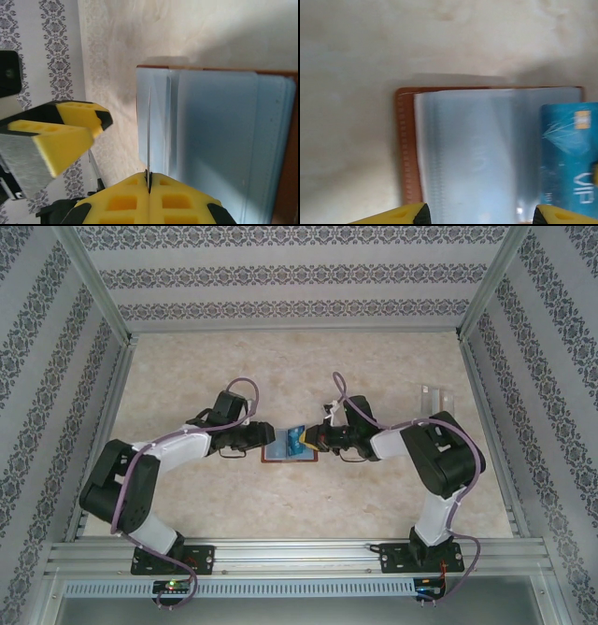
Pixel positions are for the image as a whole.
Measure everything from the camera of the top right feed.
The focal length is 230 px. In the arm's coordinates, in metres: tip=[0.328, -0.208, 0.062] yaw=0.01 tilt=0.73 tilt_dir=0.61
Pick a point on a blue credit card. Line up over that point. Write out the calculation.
Blue credit card: at (581, 158)
Going straight down, the gripper lands at: (440, 190)
Gap right in the image ≈ 0.079 m
Gap up in the image ≈ 0.014 m
Image right, in the arm's axes = (cos(yaw), sin(yaw)) = (cos(0.01), sin(0.01)) = (1.000, 0.010)
Image up, in the arm's axes = (-sin(yaw), cos(yaw)) = (-0.010, 1.000)
Move = gap right × image right + gap up × image up = 0.079 × (1.000, 0.010) + 0.014 × (-0.010, 1.000) = (0.079, 0.015) m
New position = tip + move = (0.328, -0.208) + (0.079, 0.015) = (0.407, -0.193) m
Length of the move = √(0.079² + 0.015²) = 0.080 m
Lined up before moving (within 0.02 m)? 0.080 ≥ 0.02, so no
